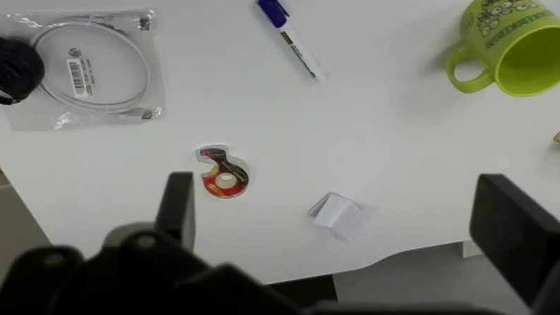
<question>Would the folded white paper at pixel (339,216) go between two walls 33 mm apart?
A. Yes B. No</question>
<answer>B</answer>
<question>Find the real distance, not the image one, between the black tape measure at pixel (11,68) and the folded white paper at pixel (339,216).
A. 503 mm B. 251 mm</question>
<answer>A</answer>
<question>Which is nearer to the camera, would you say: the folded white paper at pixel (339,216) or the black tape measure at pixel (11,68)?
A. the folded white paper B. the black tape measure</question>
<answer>B</answer>
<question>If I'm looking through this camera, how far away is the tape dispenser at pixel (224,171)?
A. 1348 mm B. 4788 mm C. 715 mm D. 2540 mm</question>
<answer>C</answer>
